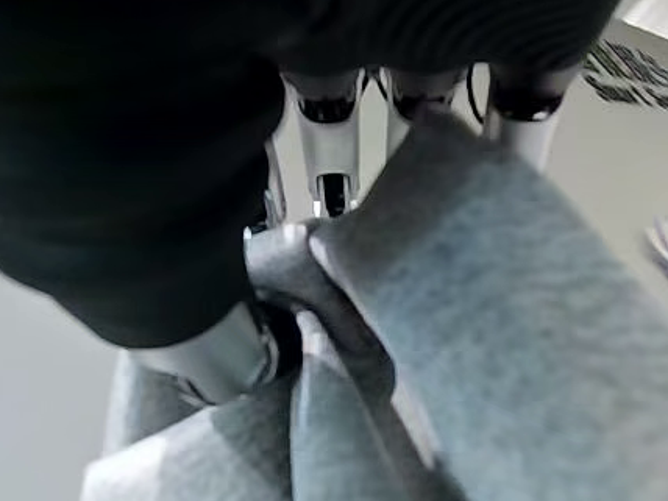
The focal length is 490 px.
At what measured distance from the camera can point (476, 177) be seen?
3.70 inches

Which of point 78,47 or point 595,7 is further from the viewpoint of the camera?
point 595,7

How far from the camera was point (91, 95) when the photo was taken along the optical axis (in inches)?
2.11

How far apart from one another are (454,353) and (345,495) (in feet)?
0.106

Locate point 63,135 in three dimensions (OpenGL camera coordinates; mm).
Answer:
(-28, 12, -55)

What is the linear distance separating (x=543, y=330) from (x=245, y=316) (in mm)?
53

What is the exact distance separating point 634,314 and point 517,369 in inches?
0.81

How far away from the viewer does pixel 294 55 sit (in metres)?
0.082

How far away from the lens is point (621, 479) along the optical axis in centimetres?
6.5

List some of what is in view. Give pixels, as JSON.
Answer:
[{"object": "grey cloth", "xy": [503, 419]}]

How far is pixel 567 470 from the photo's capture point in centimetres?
7.0

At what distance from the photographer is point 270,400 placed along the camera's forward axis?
103 millimetres

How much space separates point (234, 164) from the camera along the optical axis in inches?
2.69

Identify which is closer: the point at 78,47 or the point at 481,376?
the point at 78,47

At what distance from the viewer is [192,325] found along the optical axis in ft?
0.274

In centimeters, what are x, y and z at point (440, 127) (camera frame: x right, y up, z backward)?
(2.2, 2.5, -10.4)

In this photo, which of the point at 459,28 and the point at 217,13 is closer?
the point at 217,13

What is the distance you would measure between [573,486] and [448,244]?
0.045 m
